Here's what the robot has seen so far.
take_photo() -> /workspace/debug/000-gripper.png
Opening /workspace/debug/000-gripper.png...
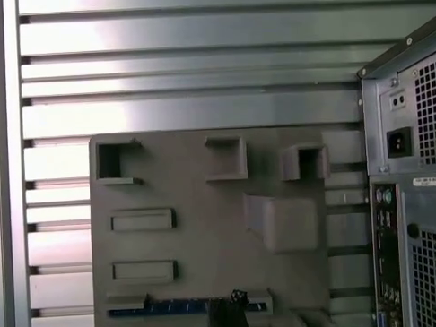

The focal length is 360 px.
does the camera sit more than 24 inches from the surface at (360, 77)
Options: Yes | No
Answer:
No
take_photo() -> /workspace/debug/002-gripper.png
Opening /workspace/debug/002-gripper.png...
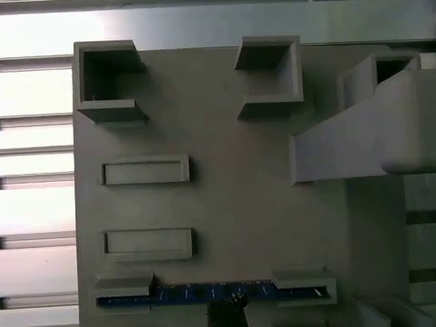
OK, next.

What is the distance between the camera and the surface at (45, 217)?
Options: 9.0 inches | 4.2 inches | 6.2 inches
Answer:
9.0 inches
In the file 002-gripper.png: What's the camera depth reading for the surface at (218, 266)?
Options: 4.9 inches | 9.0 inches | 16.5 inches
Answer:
9.0 inches
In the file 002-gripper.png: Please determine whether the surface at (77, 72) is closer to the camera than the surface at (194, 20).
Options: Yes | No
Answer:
Yes
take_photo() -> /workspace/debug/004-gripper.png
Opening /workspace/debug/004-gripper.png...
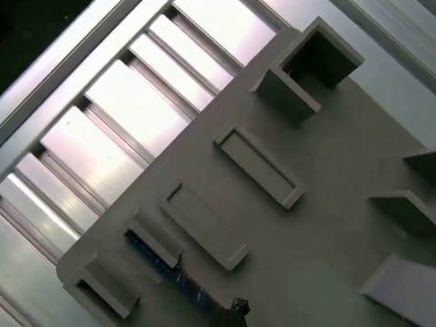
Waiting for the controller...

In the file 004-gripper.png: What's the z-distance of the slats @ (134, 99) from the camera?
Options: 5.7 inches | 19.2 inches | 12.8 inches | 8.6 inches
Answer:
8.6 inches
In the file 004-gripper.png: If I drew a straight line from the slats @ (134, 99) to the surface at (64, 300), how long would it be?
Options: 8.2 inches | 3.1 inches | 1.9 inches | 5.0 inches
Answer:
5.0 inches
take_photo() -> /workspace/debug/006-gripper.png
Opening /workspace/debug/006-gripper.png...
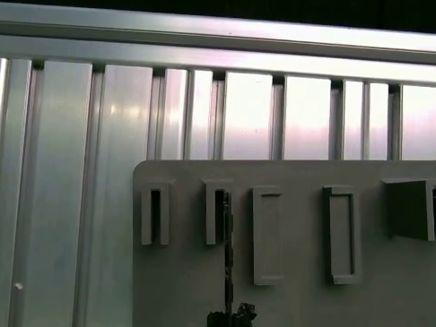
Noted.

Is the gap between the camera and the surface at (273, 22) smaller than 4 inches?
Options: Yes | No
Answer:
No
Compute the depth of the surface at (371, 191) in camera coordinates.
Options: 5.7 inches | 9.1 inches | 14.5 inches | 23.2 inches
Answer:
9.1 inches
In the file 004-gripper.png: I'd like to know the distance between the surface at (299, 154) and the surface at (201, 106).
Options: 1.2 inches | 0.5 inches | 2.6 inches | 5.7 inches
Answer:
2.6 inches
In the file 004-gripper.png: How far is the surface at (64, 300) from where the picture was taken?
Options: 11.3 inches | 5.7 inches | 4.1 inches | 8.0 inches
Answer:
8.0 inches
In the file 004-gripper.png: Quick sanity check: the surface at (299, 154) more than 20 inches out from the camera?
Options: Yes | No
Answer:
No
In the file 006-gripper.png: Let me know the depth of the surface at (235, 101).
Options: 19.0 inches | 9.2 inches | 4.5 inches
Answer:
9.2 inches
